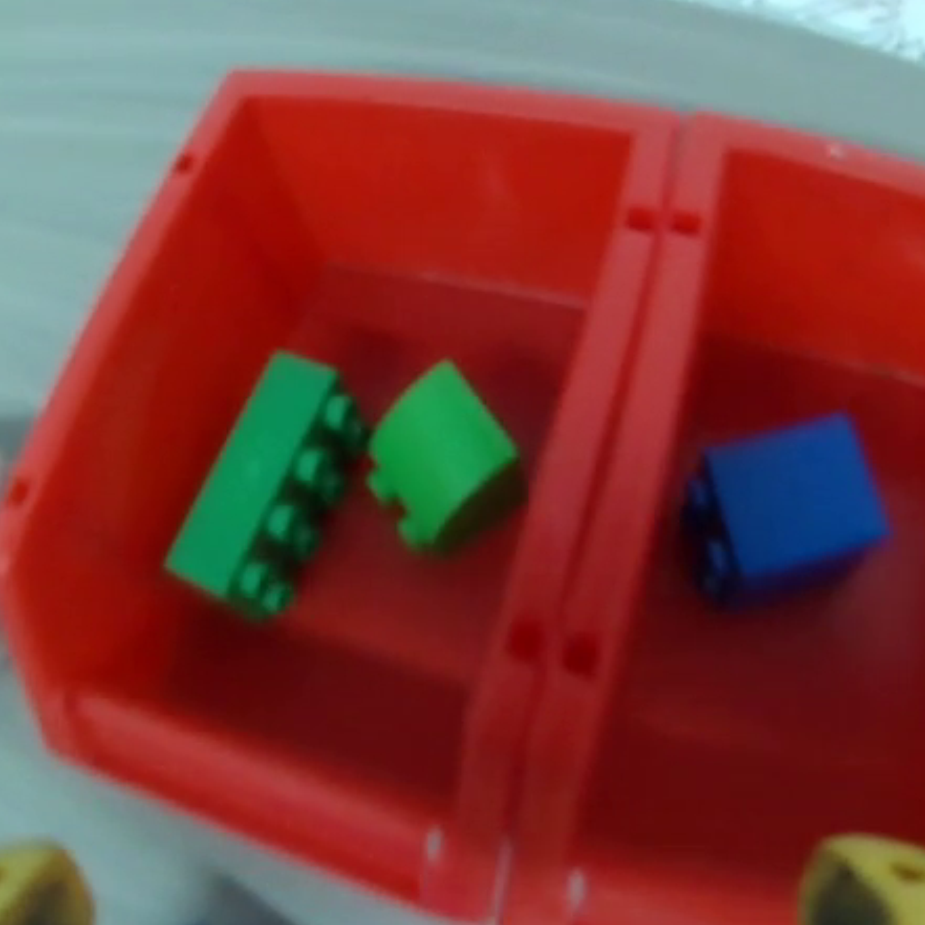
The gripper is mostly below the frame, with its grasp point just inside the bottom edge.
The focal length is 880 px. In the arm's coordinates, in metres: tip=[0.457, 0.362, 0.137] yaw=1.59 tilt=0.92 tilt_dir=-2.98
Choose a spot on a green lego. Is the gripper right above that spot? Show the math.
Green lego: pixel (271, 487)
Spot straight below the gripper: (534, 881)
Offset right in the picture ~ -0.063 m
Offset up in the picture ~ 0.092 m
Picture right, in the arm's axes = (cos(yaw), sin(yaw)) = (cos(1.59), sin(1.59)) = (-0.019, 1.000)
Picture up, in the arm's axes = (-sin(yaw), cos(yaw)) = (-1.000, -0.019)
Move = offset right * picture right + offset up * picture up = -0.063 * (-0.019, 1.000) + 0.092 * (-1.000, -0.019) = (-0.091, -0.065) m
Goal = tip + move = (0.457, 0.362) + (-0.091, -0.065) = (0.366, 0.297) m
Length of the move = sqrt((-0.091)**2 + (-0.065)**2) = 0.112 m
Lined up (within 0.02 m)? 0.112 >= 0.02, so no
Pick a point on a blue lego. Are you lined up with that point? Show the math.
Blue lego: pixel (785, 510)
Spot straight below the gripper: (534, 881)
Offset right in the picture ~ 0.057 m
Offset up in the picture ~ 0.077 m
Picture right, in the arm's axes = (cos(yaw), sin(yaw)) = (cos(1.59), sin(1.59)) = (-0.019, 1.000)
Picture up, in the arm's axes = (-sin(yaw), cos(yaw)) = (-1.000, -0.019)
Move = offset right * picture right + offset up * picture up = 0.057 * (-0.019, 1.000) + 0.077 * (-1.000, -0.019) = (-0.078, 0.056) m
Goal = tip + move = (0.457, 0.362) + (-0.078, 0.056) = (0.379, 0.418) m
Length of the move = sqrt((-0.078)**2 + 0.056**2) = 0.096 m
Lined up (within 0.02 m)? 0.096 >= 0.02, so no
